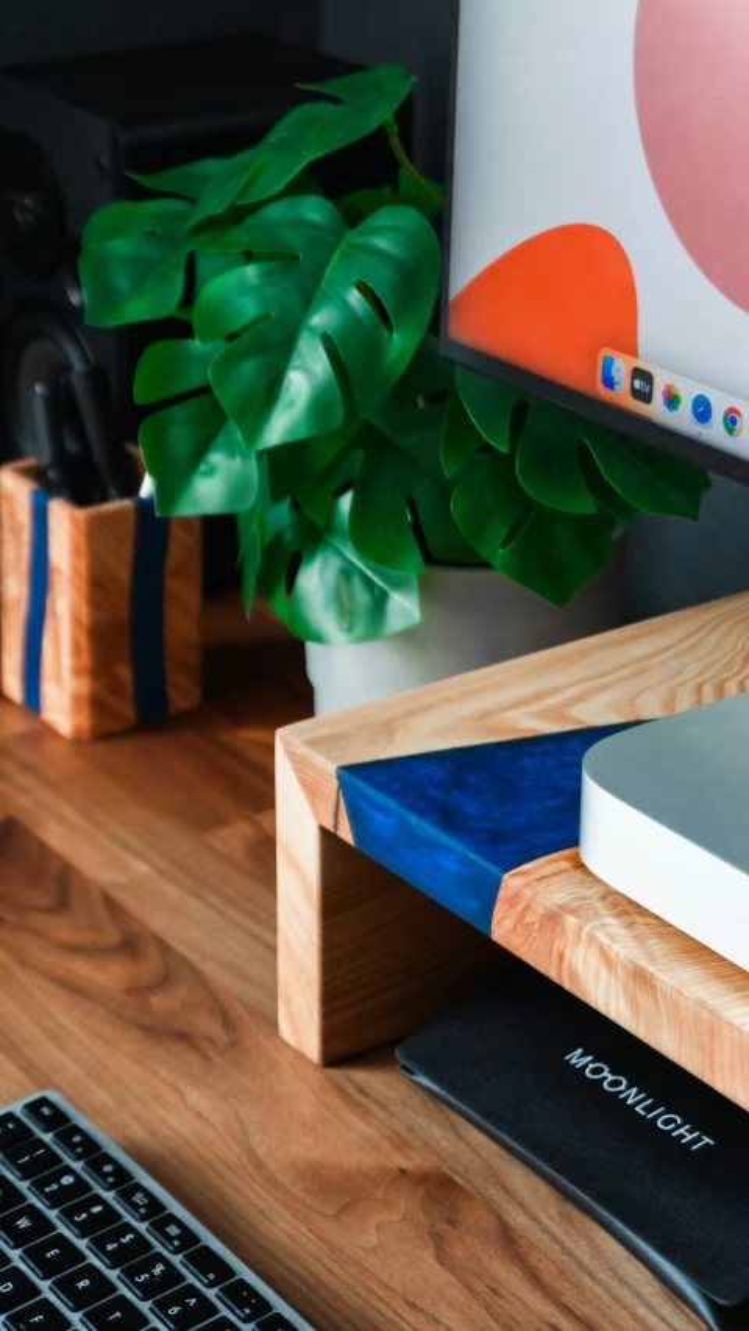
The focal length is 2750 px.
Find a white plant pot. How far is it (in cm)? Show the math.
Location: (459, 634)
Endpoints: (309, 681), (621, 587)
Span in pixels = √((621 - 309)² + (681 - 587)²) = 326 px
Real span ≈ 15.5 cm
Depth = focal length × real span / span in pixels = 2750 × 15.5 / 326 = 130.8 cm
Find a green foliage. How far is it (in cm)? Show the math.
Location: (344, 384)
Endpoints: (142, 178), (559, 604)
Span in pixels = √((559 - 142)² + (604 - 178)²) = 596 px
Real span ≈ 27.3 cm
Depth = focal length × real span / span in pixels = 2750 × 27.3 / 596 = 126.0 cm
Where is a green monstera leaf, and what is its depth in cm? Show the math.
Location: (320, 323)
Endpoints: (230, 417), (423, 217)
Span in pixels = √((423 - 230)² + (417 - 217)²) = 278 px
Real span ≈ 12.3 cm
Depth = focal length × real span / span in pixels = 2750 × 12.3 / 278 = 121.7 cm
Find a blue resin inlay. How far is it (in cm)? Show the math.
Location: (470, 813)
Endpoints: (354, 844), (626, 726)
Span in pixels = √((626 - 354)² + (844 - 726)²) = 296 px
Real span ≈ 11.6 cm
Depth = focal length × real span / span in pixels = 2750 × 11.6 / 296 = 107.8 cm
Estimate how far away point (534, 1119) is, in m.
1.11
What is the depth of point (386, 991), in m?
1.17
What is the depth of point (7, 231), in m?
1.55
